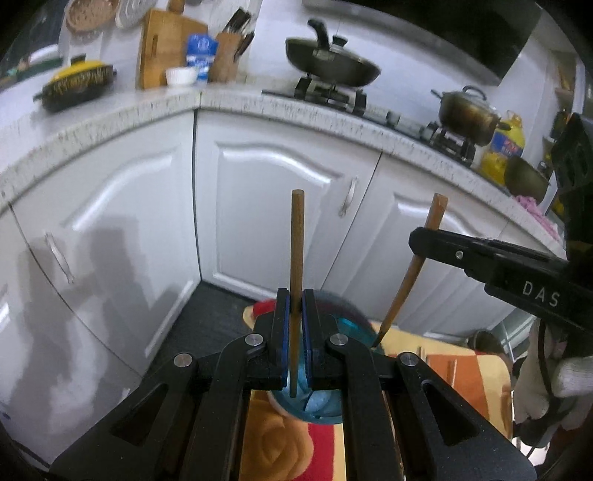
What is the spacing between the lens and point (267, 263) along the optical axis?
72.9 cm

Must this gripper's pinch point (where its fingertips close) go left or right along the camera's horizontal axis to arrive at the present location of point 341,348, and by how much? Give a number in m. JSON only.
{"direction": "right", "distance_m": 0.017}

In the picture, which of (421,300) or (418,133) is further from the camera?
(421,300)

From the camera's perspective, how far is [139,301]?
47.1 cm

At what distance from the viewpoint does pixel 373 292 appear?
0.71 metres

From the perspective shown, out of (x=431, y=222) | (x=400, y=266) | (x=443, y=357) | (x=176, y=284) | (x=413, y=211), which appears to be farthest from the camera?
(x=176, y=284)

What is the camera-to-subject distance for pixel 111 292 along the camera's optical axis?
13.89 inches

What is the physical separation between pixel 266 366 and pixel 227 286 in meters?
0.82

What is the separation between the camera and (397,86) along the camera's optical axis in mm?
735

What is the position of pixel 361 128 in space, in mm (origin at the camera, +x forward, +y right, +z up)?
(398, 134, 224)

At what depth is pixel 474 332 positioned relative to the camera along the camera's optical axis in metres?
0.73

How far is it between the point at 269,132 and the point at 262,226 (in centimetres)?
26.9

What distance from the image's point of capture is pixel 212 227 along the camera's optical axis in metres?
0.69

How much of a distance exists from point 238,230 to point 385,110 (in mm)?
794

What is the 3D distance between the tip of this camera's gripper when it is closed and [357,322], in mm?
116

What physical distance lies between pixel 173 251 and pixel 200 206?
0.16 m

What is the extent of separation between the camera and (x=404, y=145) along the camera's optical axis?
0.40 metres

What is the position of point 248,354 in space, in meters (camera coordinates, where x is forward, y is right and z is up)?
(0.072, -0.016, -0.039)

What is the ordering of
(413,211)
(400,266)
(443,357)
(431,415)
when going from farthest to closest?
(400,266)
(413,211)
(443,357)
(431,415)

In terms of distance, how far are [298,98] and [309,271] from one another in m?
0.50

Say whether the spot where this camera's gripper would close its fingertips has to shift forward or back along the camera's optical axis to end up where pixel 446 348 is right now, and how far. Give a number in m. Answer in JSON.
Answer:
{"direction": "forward", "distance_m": 0.203}

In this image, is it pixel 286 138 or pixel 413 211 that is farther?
pixel 413 211

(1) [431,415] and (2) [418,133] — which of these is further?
(2) [418,133]

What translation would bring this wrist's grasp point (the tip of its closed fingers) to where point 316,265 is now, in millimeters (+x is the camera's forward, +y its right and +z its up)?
(556, 70, -36)

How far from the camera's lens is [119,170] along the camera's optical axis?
0.30 m

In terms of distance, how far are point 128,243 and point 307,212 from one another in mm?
432

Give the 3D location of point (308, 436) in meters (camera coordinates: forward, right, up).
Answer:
(0.206, 0.019, -0.242)
